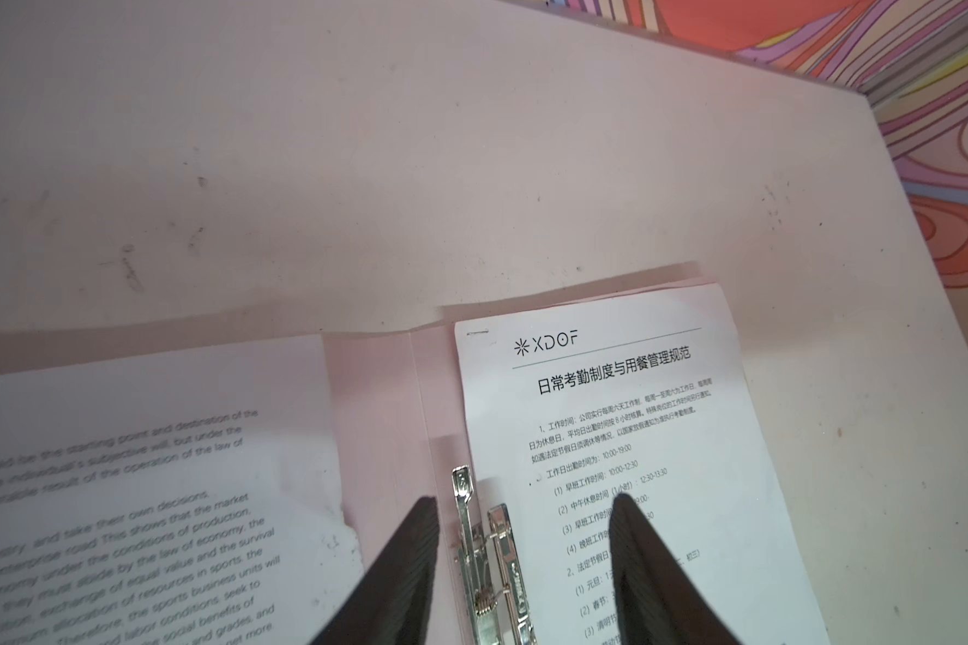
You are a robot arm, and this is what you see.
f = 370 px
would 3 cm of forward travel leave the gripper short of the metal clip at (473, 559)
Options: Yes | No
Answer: Yes
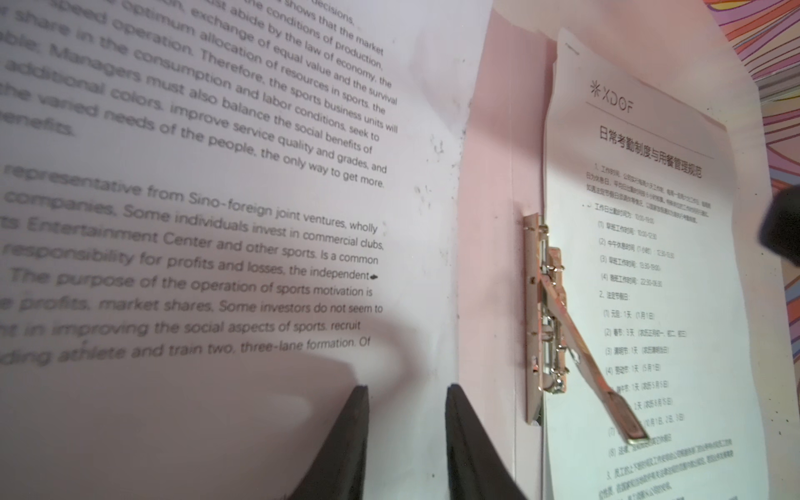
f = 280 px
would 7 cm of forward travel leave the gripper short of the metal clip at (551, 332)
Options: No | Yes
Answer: No
